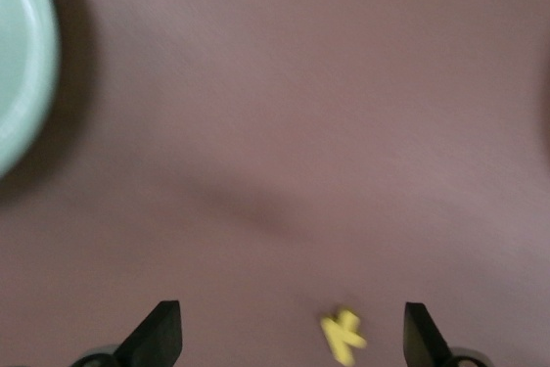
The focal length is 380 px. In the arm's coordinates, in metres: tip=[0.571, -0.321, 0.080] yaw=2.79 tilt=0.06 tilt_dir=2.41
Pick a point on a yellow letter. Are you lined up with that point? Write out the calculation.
Yellow letter: pixel (342, 336)
Spot straight below the gripper: (293, 260)
Offset right in the image ~ 0.031 m
Offset up in the image ~ -0.052 m
Image right, in the arm's axes = (cos(yaw), sin(yaw)) = (cos(2.79), sin(2.79)) = (-0.939, 0.344)
Image up, in the arm's axes = (-sin(yaw), cos(yaw)) = (-0.344, -0.939)
Move = offset right * image right + offset up * image up = 0.031 * (-0.939, 0.344) + (-0.052) * (-0.344, -0.939) = (-0.011, 0.059) m
Goal = tip + move = (0.571, -0.321) + (-0.011, 0.059) = (0.560, -0.262) m
Distance to move = sqrt((-0.011)**2 + 0.059**2) = 0.060 m
Lined up (within 0.02 m)? 0.060 >= 0.02, so no
